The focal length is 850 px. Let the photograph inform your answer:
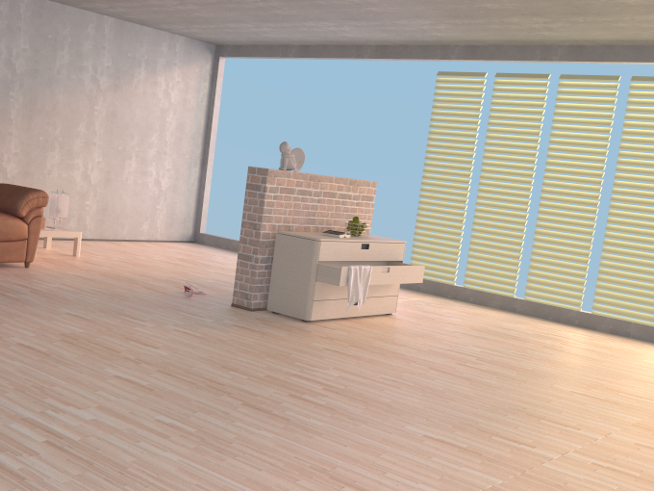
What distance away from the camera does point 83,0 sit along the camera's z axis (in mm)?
8397

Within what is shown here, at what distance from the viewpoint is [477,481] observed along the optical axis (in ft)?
10.6

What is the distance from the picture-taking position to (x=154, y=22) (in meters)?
9.31

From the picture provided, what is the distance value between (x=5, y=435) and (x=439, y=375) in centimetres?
268

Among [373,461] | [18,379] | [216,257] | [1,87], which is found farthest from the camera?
[216,257]

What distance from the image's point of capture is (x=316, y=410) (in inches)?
153

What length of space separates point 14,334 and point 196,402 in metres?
1.40

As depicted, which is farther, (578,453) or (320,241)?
(320,241)

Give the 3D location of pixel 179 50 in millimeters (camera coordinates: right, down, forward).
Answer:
(-1757, -2314, 10114)

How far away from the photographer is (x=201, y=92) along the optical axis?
10494mm

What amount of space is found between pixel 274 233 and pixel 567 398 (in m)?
2.49

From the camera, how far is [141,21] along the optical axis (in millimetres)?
9344

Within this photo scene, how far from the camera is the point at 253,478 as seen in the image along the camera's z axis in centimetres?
293

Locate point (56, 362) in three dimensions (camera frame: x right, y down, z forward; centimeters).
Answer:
(-133, 57, 409)

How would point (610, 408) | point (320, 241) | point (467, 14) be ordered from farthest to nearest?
point (467, 14)
point (320, 241)
point (610, 408)

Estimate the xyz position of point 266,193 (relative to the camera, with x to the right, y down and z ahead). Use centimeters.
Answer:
(-44, -38, 623)

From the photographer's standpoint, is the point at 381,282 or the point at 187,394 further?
the point at 381,282

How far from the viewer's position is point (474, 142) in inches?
333

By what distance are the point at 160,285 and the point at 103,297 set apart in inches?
36.0

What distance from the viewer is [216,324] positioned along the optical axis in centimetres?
559

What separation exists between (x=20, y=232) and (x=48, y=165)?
2308 mm

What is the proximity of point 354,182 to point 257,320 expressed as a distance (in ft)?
5.49

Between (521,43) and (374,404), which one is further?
(521,43)
